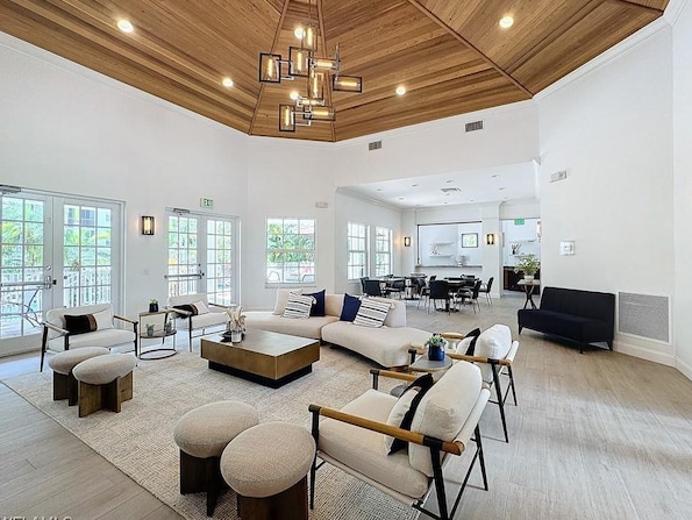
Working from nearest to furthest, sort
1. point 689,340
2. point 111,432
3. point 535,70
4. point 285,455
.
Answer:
point 285,455, point 111,432, point 689,340, point 535,70

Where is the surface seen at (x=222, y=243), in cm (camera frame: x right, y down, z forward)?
(-289, -39, 787)

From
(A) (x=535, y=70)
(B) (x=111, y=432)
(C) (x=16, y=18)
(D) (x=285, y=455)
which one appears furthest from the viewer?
(A) (x=535, y=70)

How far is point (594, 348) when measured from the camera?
499 cm

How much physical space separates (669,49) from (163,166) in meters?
8.09

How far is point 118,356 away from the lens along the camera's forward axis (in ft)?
10.2

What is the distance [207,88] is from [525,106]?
6193mm

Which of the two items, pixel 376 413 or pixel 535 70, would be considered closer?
pixel 376 413

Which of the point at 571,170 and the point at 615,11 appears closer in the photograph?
the point at 615,11

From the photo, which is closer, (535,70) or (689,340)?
(689,340)

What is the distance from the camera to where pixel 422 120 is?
7313 mm

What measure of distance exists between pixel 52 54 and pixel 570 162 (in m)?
8.32

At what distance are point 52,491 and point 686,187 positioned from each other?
6.45 meters

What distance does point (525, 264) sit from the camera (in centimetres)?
772

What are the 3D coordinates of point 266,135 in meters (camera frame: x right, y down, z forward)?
(-1.95, -3.09, 8.24)

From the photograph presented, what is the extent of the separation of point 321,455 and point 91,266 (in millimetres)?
5682

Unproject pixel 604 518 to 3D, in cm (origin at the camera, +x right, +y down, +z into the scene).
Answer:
(142, 142, 177)

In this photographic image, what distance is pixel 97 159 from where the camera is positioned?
5567mm

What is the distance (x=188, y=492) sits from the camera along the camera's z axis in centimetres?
202

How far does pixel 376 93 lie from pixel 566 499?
22.6 ft

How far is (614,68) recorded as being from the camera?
15.7 feet

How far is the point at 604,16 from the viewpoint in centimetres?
422

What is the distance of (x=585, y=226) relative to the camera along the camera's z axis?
5.32m
